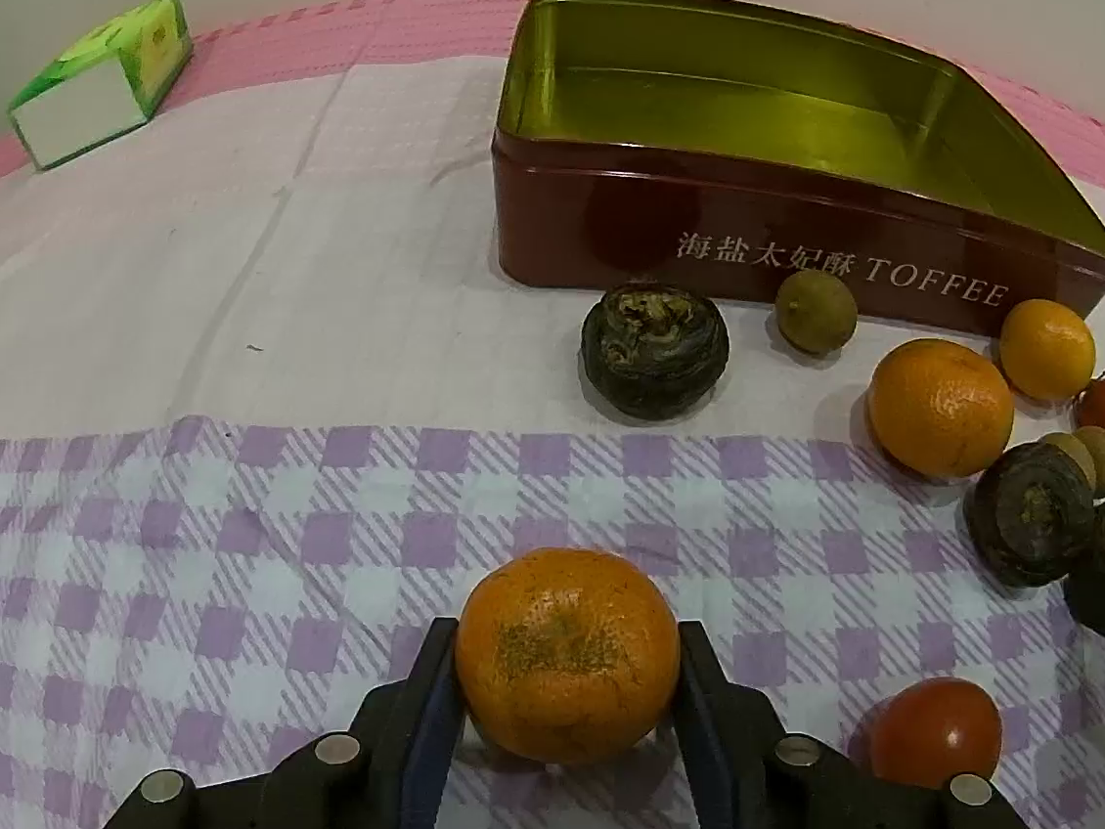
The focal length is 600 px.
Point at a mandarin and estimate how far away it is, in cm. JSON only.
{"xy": [567, 655], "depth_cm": 9.5}
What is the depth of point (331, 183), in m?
0.208
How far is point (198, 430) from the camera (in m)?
0.149
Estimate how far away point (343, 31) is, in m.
0.305
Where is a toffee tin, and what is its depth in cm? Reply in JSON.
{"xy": [758, 247], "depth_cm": 15.9}
